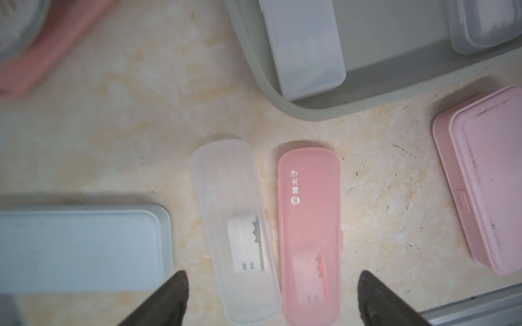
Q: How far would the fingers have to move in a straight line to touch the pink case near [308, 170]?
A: Approximately 0.143 m
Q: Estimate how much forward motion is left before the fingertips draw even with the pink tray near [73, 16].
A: Approximately 0.180 m
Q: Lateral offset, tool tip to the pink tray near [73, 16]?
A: Left by 0.204 m
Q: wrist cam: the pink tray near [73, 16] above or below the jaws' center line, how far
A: Up by 0.137 m
